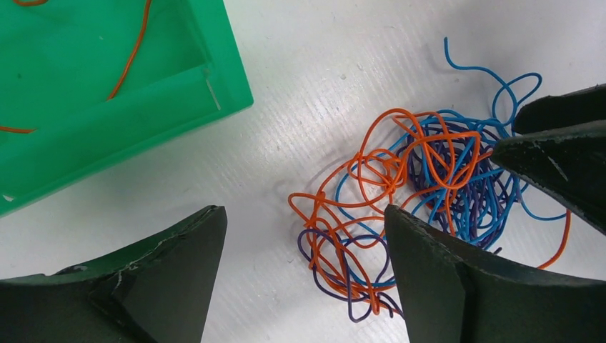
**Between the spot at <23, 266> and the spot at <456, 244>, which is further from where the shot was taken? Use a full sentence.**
In this photo, of the spot at <456, 244> and the spot at <23, 266>, the more distant one is the spot at <23, 266>.

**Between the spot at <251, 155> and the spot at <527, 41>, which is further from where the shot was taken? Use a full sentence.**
In this photo, of the spot at <527, 41> and the spot at <251, 155>, the more distant one is the spot at <527, 41>.

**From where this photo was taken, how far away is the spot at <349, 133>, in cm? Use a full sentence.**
The estimated depth of the spot at <349, 133> from the camera is 18.2 centimetres.

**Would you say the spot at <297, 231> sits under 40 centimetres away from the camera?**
yes

